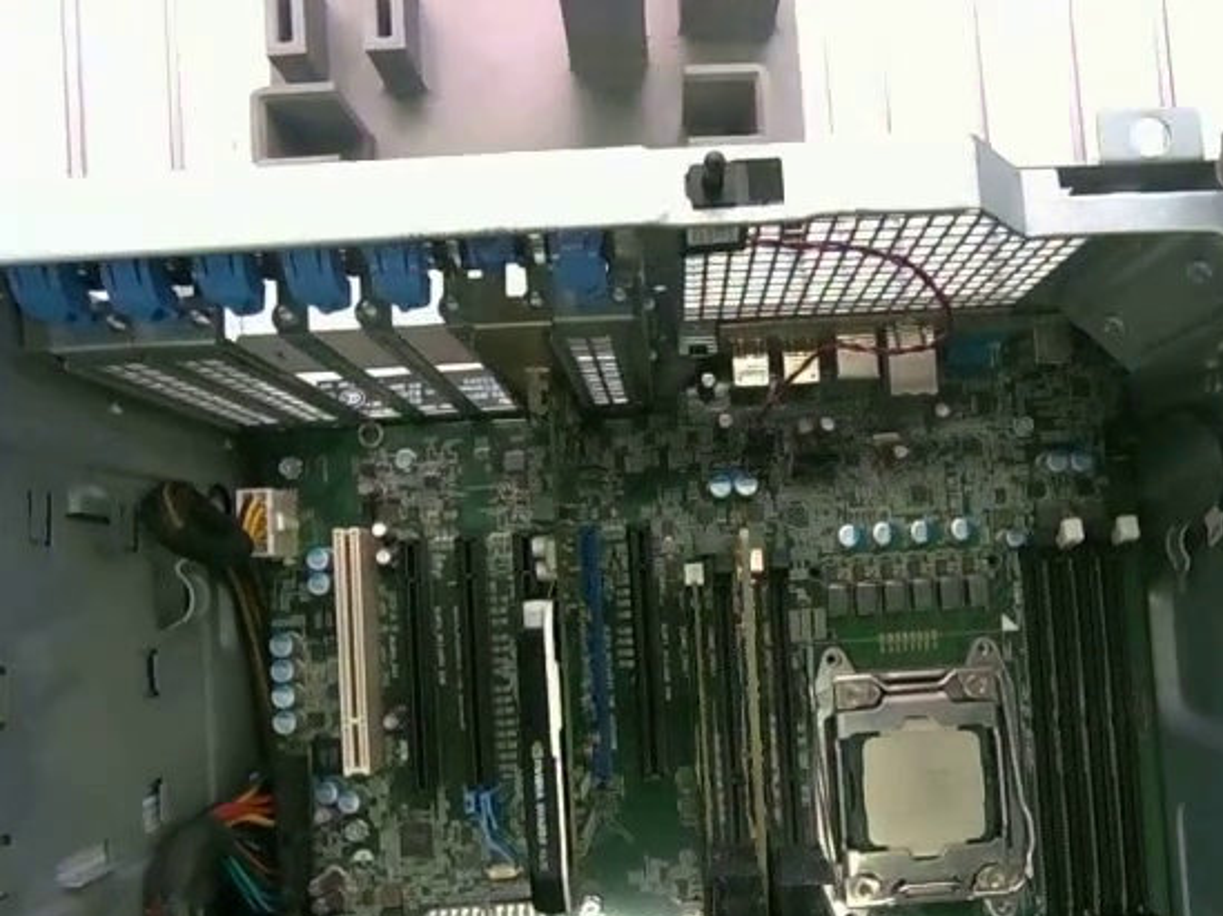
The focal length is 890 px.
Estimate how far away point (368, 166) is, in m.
0.17
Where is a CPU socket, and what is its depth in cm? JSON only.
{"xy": [923, 807], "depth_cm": 31.4}
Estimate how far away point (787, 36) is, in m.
0.35
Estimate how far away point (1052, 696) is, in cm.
32.4
